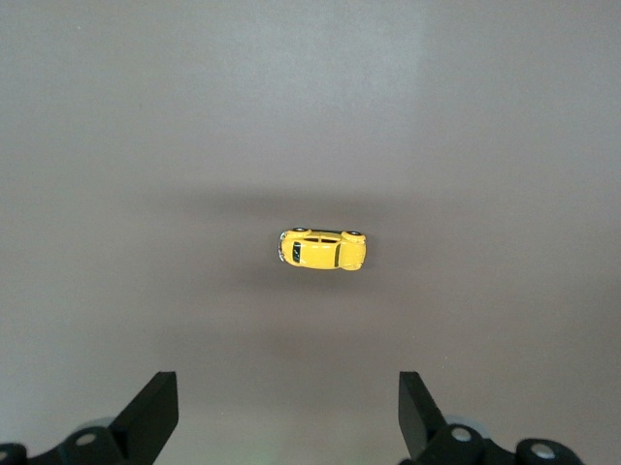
The range from the camera to the spot at [364, 417] is 56.3 cm.
The range from the camera to the spot at [352, 397] is 55.4 cm.
The range from the camera to the spot at [405, 192] is 46.9 cm.
The range from the camera to the spot at [329, 209] is 47.6 cm.
The range from the camera to the spot at [394, 36] is 41.9 cm.
